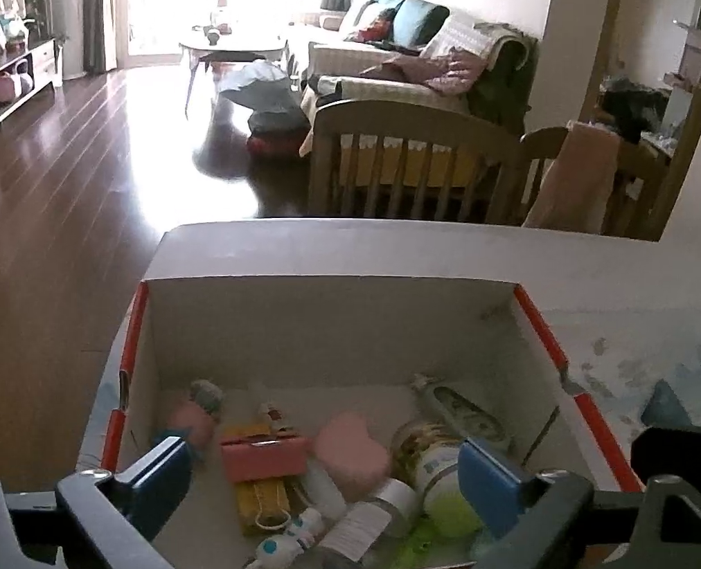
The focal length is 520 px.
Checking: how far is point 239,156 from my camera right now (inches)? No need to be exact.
Point 239,156 sits about 108 inches away.
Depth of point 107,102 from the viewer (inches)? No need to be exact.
I'd say 136 inches.
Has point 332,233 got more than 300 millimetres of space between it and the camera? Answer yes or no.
yes
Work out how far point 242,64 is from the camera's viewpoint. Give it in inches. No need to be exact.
Depth: 123 inches.
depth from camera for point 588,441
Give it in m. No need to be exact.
It's roughly 0.28 metres from the lens.
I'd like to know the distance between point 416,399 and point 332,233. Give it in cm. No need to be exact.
Close to 27 centimetres.
